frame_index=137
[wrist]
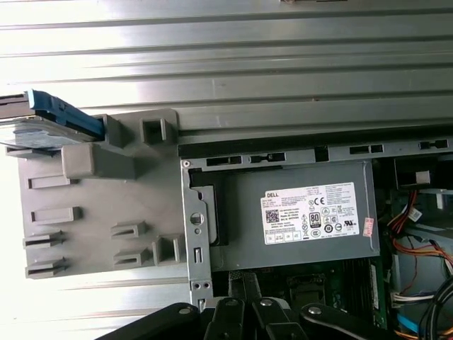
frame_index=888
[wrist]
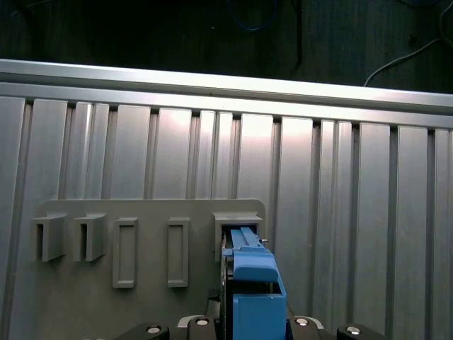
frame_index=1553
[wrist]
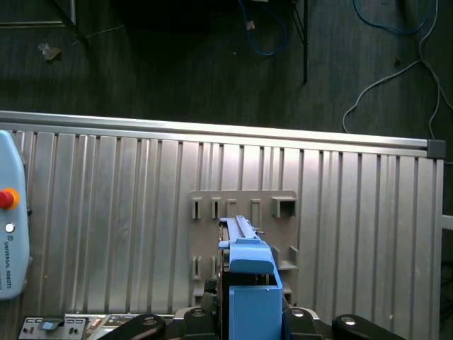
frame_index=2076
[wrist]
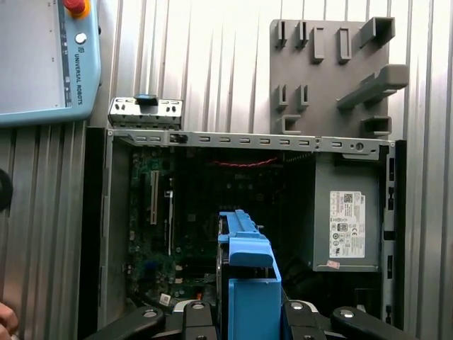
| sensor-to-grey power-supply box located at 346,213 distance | 32.5 cm |
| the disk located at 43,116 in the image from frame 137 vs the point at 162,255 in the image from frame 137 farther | The point at 162,255 in the image from frame 137 |
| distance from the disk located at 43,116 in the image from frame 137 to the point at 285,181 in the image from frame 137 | 20.7 cm |
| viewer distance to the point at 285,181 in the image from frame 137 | 22.4 cm |
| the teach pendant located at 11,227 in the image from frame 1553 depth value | 47.7 cm |
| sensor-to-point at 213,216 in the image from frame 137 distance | 21.0 cm |
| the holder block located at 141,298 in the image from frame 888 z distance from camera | 25.0 cm |
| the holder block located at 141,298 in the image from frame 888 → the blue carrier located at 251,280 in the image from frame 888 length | 19.0 cm |
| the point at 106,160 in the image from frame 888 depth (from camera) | 26.4 cm |
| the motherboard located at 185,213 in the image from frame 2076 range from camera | 45.4 cm |
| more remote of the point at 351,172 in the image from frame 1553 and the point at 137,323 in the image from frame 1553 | The point at 351,172 in the image from frame 1553 |
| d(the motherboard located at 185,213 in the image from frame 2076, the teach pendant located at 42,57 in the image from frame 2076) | 33.4 cm |
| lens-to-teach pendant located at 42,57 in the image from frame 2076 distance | 43.7 cm |
